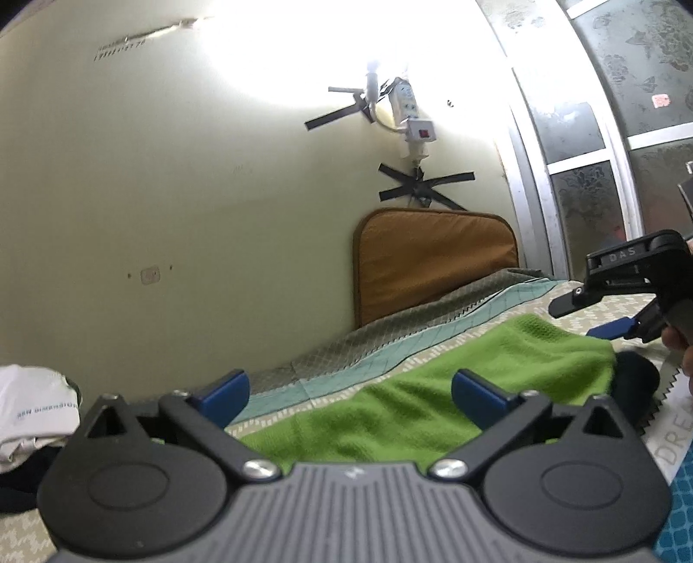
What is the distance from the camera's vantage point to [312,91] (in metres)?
0.52

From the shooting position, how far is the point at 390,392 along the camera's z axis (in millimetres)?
236

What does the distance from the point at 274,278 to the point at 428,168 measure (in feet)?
1.22

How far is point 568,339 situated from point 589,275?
0.08m

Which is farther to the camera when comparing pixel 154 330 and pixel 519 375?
pixel 154 330

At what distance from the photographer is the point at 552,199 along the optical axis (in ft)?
2.00

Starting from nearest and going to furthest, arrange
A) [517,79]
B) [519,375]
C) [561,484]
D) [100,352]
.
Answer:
1. [561,484]
2. [519,375]
3. [100,352]
4. [517,79]

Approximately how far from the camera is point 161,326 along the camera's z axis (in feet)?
1.56

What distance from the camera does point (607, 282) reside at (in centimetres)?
19.0

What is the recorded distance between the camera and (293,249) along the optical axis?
21.17 inches

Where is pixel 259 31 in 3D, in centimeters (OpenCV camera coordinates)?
(-18.0, -53.5, 46.4)

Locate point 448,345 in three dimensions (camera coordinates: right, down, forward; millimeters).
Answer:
(136, 63, 423)

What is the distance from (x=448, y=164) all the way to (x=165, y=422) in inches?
26.66

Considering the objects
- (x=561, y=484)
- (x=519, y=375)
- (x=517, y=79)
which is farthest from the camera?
(x=517, y=79)

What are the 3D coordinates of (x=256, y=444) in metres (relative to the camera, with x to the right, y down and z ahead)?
(-0.070, 0.110, 0.221)

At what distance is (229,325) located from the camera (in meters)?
0.51

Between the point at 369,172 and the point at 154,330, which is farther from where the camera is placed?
the point at 369,172

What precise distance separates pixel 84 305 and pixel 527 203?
93.2cm

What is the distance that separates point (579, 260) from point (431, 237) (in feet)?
1.24

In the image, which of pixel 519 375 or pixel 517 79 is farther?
pixel 517 79

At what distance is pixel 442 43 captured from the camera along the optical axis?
0.59 meters

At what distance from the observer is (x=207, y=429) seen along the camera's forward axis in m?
0.07

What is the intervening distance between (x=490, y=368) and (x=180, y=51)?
71.6 centimetres
